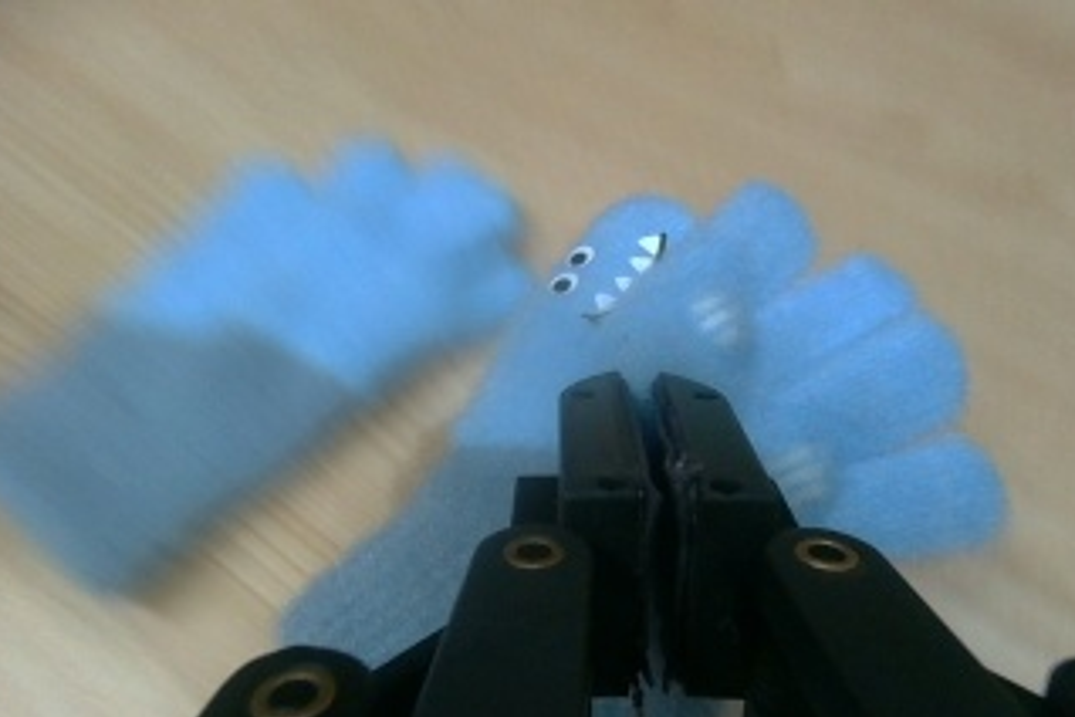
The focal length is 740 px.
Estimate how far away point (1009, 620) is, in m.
0.148
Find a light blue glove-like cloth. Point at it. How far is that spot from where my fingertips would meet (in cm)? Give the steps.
Where the fingertips would meet: pixel (621, 448), depth: about 11.2 cm
Light blue glove-like cloth: pixel (332, 275), depth: about 16.8 cm
Ahead = object depth - fingertip depth = 16.8 - 11.2 = 5.6 cm
Right of the fingertips: about -6.2 cm
Down from the fingertips: about -3.6 cm
Straight-line distance = sqrt(ahead^2 + right^2 + down^2) = sqrt(5.6^2 + (-6.2)^2 + (-3.6)^2) = 9.1 cm
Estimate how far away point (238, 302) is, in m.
0.164
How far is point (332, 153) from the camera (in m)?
0.199
